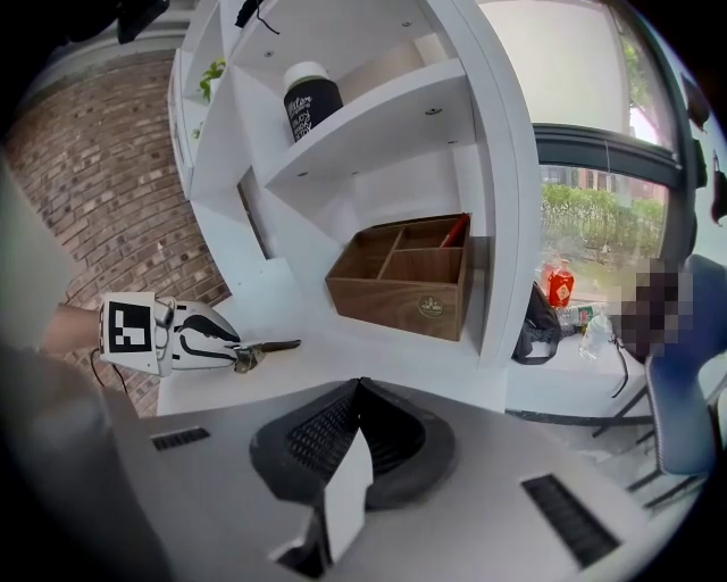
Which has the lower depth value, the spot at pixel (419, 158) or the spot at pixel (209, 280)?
spot at pixel (419, 158)
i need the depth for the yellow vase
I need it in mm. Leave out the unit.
not in the image
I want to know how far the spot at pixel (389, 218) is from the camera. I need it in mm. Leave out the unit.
455
